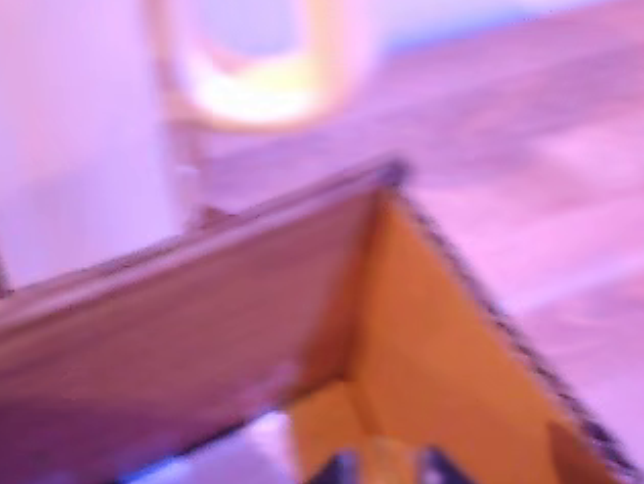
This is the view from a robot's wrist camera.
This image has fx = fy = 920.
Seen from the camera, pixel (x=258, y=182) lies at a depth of 46.4 centimeters.
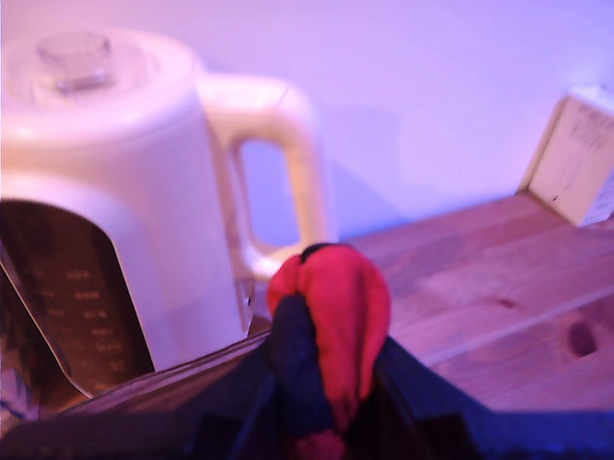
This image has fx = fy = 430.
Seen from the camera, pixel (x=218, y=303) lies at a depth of 30.0 centimeters.
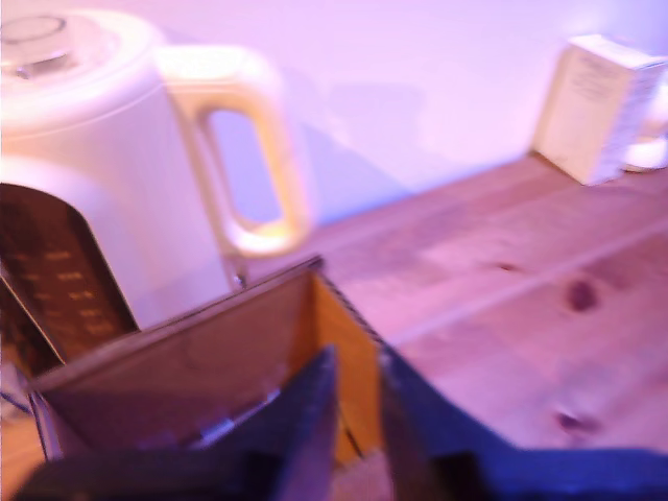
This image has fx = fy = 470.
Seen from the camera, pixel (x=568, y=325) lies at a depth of 43.3 centimeters.
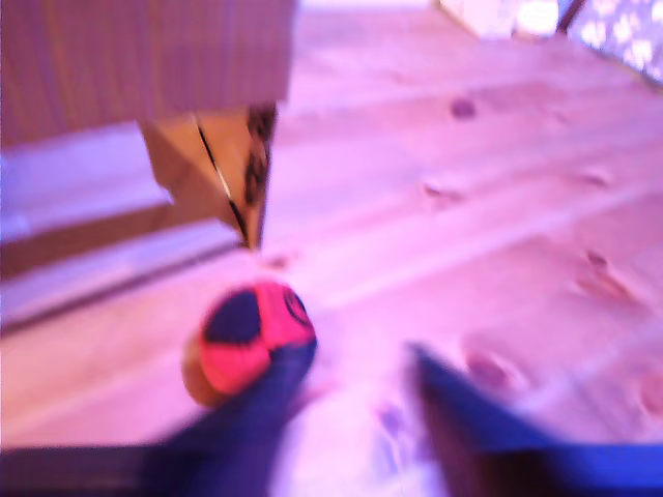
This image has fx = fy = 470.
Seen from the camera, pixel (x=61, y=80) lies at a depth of 15.1 centimeters.
